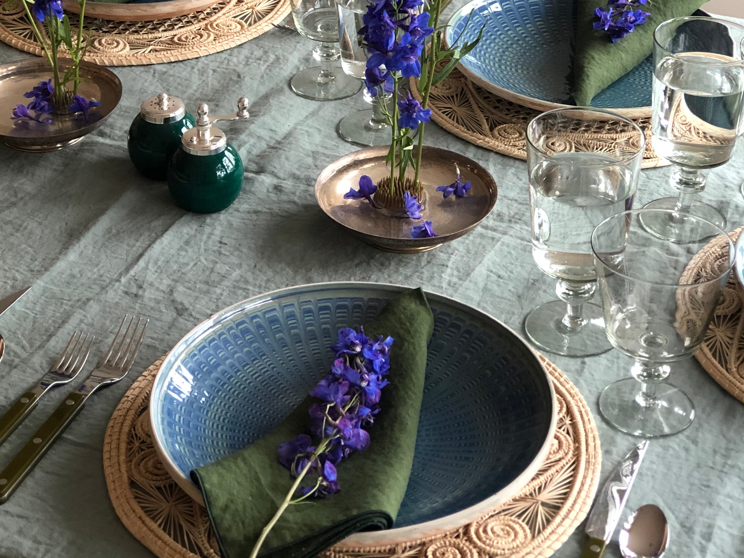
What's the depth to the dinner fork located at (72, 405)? The dinner fork located at (72, 405) sits 1.166 meters from the camera.
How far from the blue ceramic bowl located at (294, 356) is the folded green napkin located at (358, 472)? A straight line from the folded green napkin located at (358, 472) to the blue ceramic bowl located at (294, 356) would be 0.148 meters long.
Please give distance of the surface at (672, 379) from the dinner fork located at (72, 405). The surface at (672, 379) and the dinner fork located at (72, 405) sit about 0.431 meters from each other.
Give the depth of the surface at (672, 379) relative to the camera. The z-distance from the camera to the surface at (672, 379) is 1.197 meters.
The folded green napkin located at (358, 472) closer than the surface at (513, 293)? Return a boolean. true
